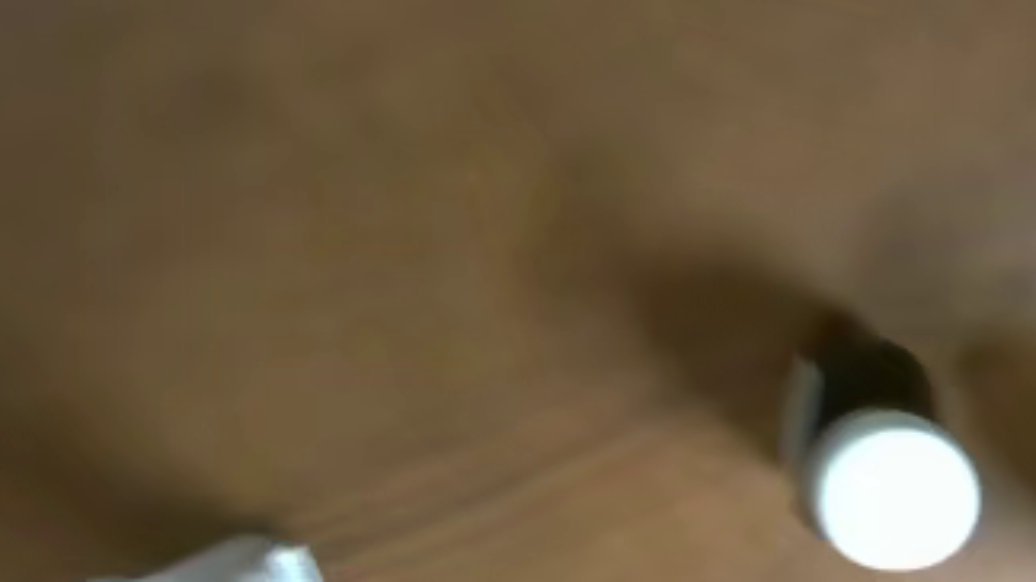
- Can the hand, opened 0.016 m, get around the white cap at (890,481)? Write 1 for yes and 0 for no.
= 0
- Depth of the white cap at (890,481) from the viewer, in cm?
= 20.4
